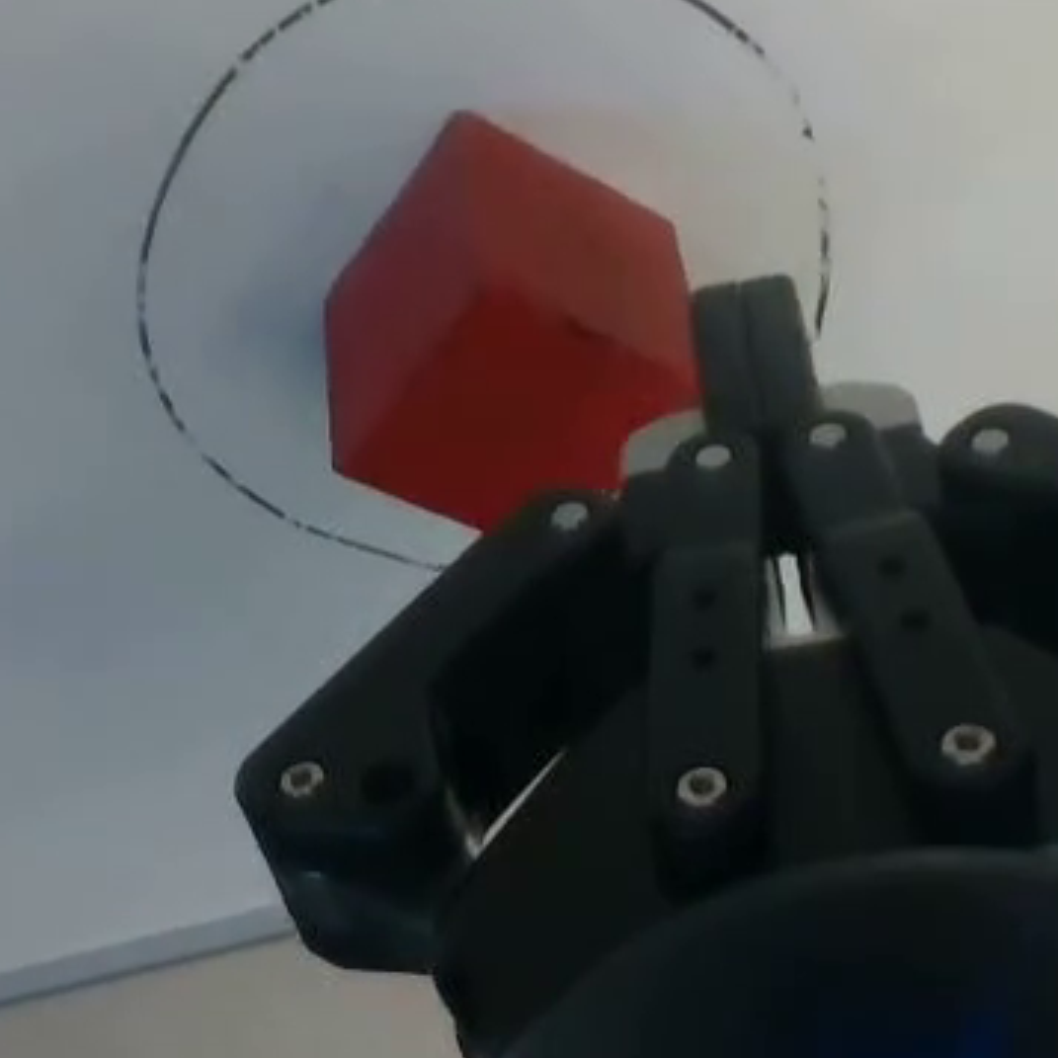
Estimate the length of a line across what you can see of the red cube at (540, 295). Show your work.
Actual size ≈ 6.8 cm
Edge pixels: (427, 506), (601, 182)
Size in the image = sqrt((601 - 427)^2 + (506 - 182)^2) = 368 px
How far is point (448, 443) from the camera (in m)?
0.318
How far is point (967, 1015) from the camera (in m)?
0.109
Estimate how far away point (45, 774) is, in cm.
45.6
